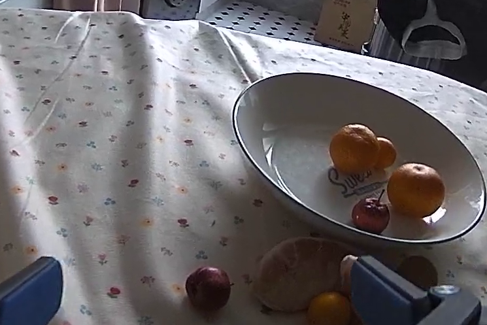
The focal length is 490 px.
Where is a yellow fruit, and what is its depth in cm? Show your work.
Location: (353, 145)
Opposite edges: (350, 124), (358, 173)
Size in pixels = √((358 - 350)² + (173 - 124)²) = 50 px
Real size ≈ 3.7 cm
Distance from the camera = focal length × real size / size in pixels = 490 × 3.7 / 50 = 36.3 cm
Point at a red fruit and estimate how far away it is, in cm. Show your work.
Location: (208, 287)
Opposite edges: (185, 289), (230, 289)
Size in pixels = 230 - 185 = 45 px
Real size ≈ 2.3 cm
Distance from the camera = focal length × real size / size in pixels = 490 × 2.3 / 45 = 25.0 cm
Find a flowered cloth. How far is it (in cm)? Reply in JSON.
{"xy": [5, 136], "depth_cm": 32.1}
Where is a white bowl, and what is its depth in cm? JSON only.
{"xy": [288, 116], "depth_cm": 39.6}
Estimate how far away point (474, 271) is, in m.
0.308
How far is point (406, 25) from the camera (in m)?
1.196
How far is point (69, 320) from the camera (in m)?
0.226
